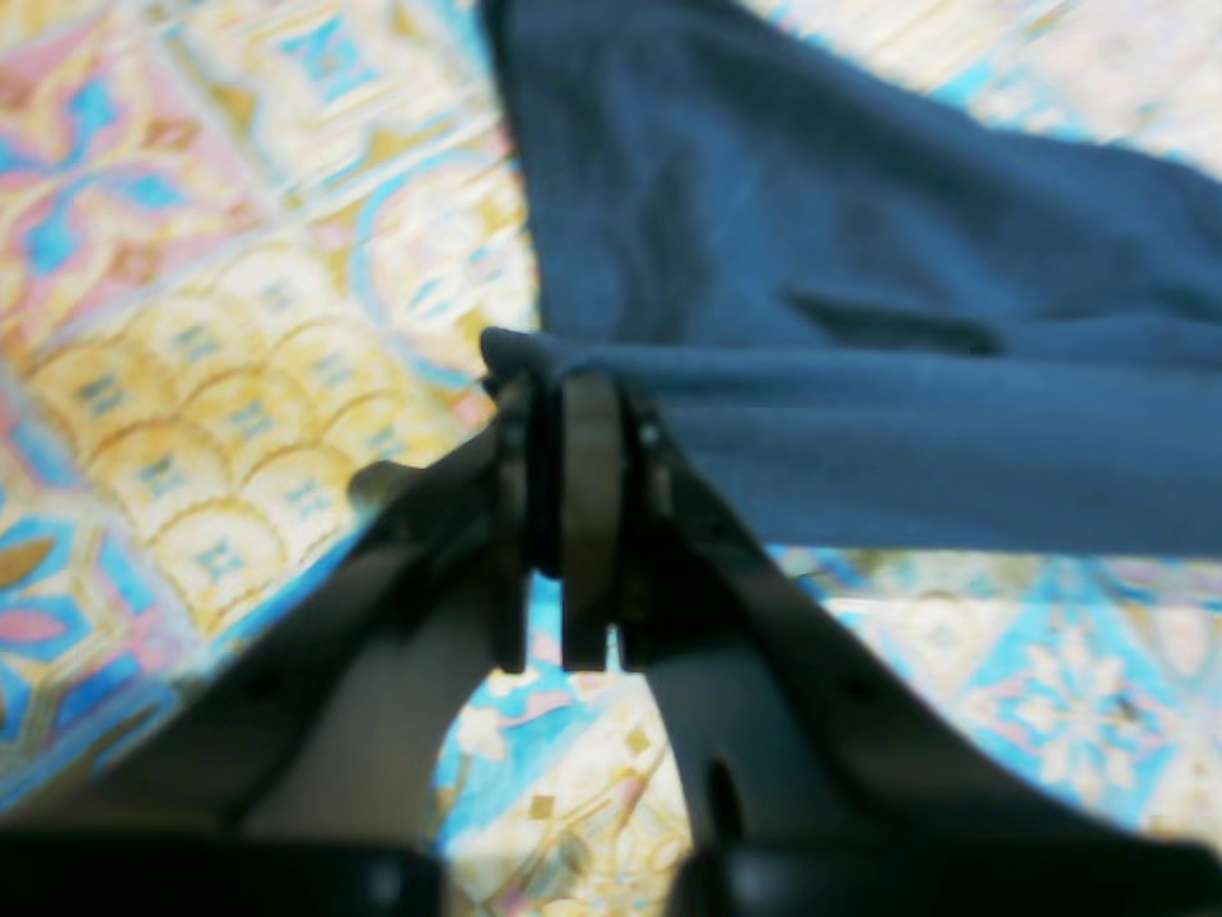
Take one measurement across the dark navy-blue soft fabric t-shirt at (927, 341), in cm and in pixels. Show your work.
Actual size ≈ 18.0 cm
Endpoints: (921, 546), (936, 103)
Apparent size = √((936 - 921)² + (546 - 103)²) = 443 px
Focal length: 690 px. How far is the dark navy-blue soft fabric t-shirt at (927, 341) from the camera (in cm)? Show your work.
Distance = focal length · actual size / apparent size = 690 · 18.0 / 443 = 28.0 cm
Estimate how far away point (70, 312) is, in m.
0.193
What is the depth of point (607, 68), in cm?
24.4
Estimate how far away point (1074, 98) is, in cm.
35.7
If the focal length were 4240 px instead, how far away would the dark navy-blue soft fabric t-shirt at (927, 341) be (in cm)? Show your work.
Distance = focal length · actual size / apparent size = 4240 · 18.0 / 443 = 172.3 cm
